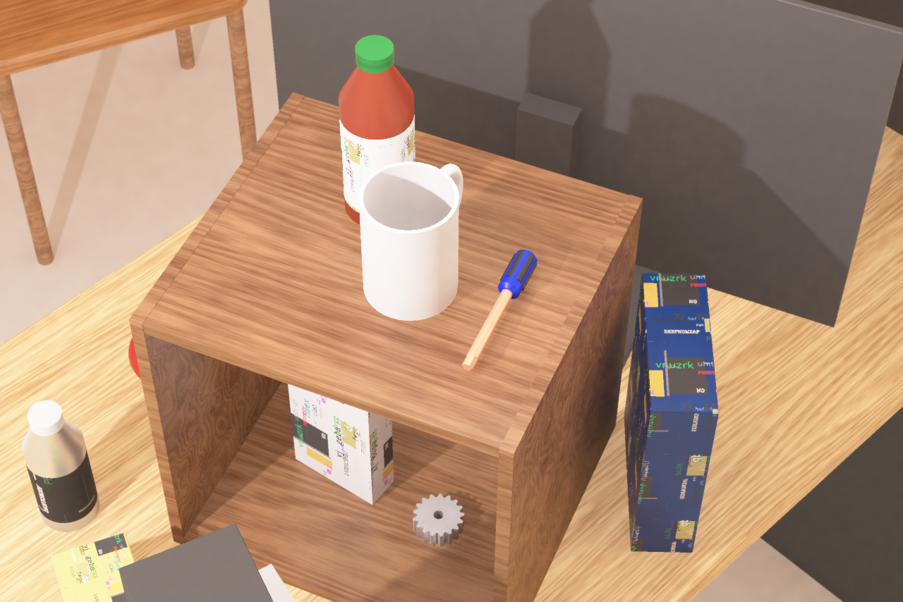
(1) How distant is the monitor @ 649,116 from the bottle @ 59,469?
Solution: Estimated: 0.62 meters.
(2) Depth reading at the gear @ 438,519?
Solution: Somewhere near 1.67 meters.
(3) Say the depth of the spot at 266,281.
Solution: It's about 1.48 meters away.
